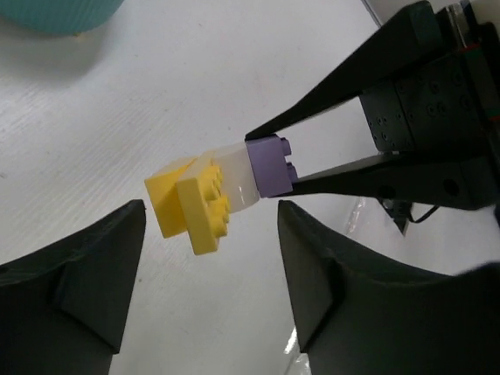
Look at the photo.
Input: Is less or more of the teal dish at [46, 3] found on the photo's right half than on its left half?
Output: less
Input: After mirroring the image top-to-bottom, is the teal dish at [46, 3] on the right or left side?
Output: left
